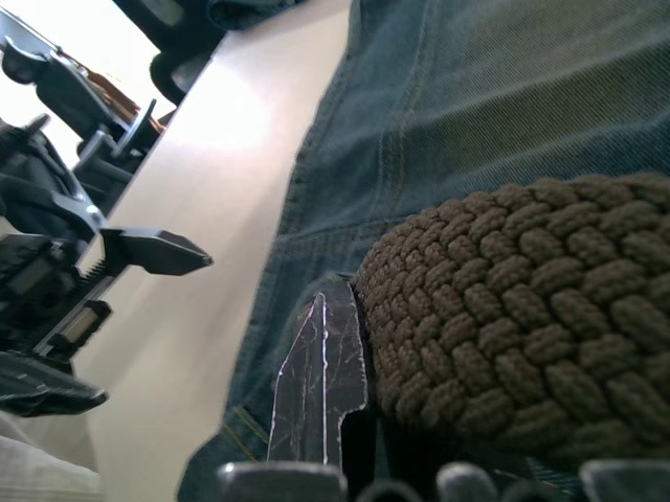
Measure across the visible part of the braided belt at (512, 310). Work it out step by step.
Actual size ≈ 4.0 cm
Edge pixels: (512, 185), (512, 451)
Apparent size = 451 − 185 = 266 px
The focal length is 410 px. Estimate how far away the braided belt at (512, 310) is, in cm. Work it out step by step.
Distance from the camera = focal length × actual size / apparent size = 410 × 4.0 / 266 = 6.2 cm
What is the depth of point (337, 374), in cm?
6.3
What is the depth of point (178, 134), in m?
0.514
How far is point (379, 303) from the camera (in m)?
0.074
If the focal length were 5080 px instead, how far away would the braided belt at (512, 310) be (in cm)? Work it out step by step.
Distance from the camera = focal length × actual size / apparent size = 5080 × 4.0 / 266 = 76.4 cm
